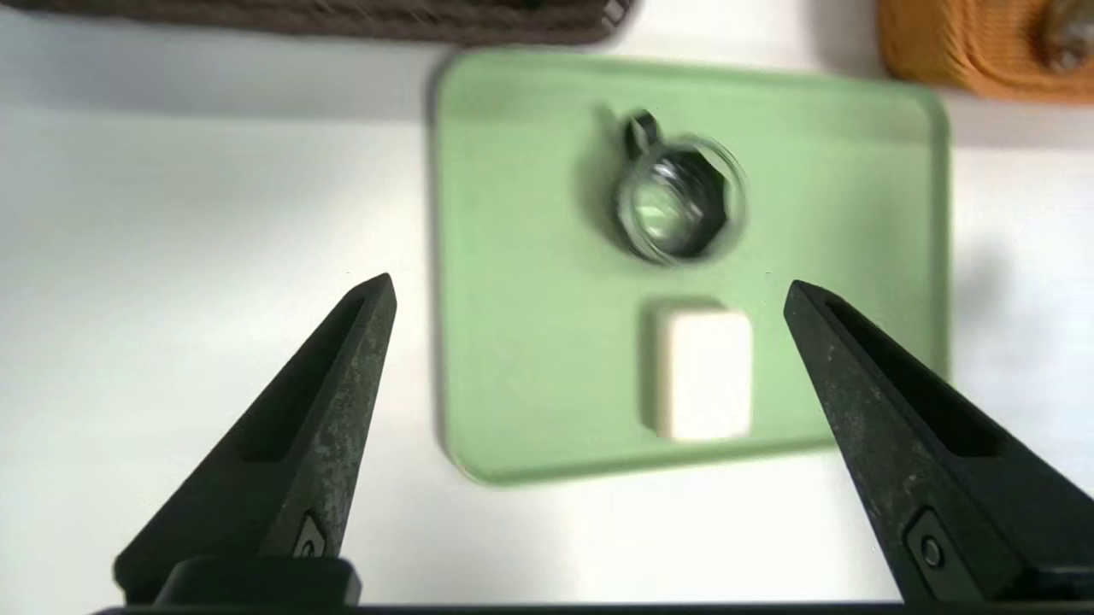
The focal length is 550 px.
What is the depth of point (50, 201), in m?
0.291
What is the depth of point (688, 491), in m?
0.384
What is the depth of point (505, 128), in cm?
34.7
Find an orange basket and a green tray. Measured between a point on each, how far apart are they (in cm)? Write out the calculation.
Orange basket: at (959, 43), depth ≈ 32.9 cm
Green tray: at (838, 142), depth ≈ 40.6 cm
Difference across the image ≈ 4.9 cm
Depth difference = 40.6 - 32.9 = 7.7 cm
Distance = sqrt(difference across the image^2 + depth difference^2) = sqrt(4.9^2 + 7.7^2) = 9.1 cm
